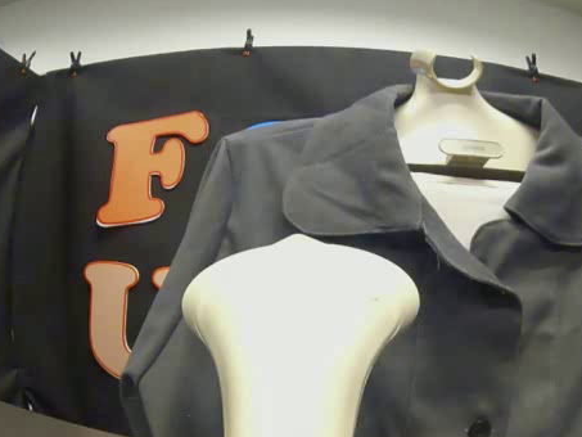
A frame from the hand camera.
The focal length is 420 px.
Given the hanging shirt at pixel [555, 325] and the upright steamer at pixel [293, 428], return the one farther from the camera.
The hanging shirt is the more distant one.
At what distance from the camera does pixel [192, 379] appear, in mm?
Close to 240 mm.
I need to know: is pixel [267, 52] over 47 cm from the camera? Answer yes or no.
yes
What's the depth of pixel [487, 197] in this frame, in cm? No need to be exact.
Looks like 28 cm.
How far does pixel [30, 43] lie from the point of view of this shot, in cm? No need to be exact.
About 135 cm from the camera.
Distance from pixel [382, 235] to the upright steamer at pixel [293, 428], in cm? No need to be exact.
My estimate is 18 cm.
